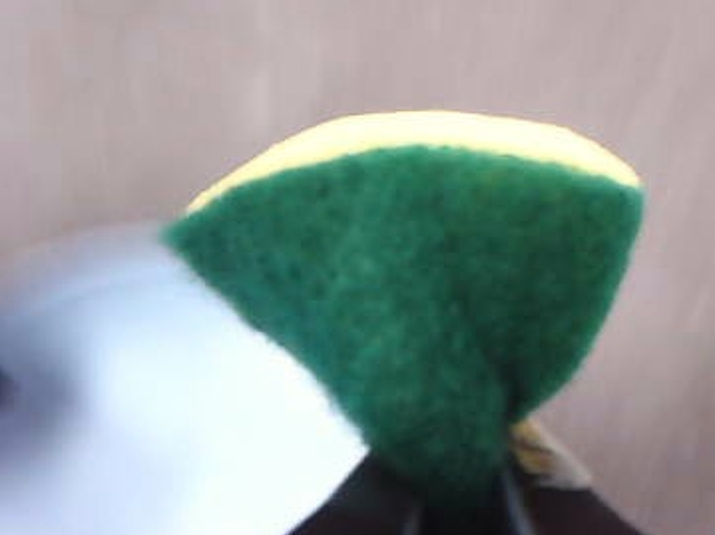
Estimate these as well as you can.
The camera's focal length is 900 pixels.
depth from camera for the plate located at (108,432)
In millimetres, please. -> approximately 371 mm
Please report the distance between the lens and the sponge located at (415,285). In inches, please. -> approximately 4 in
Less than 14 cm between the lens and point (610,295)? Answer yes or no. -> yes
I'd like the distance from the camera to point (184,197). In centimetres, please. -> approximately 45 cm
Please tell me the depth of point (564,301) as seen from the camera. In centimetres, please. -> approximately 11 cm
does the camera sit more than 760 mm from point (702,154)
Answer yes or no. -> no
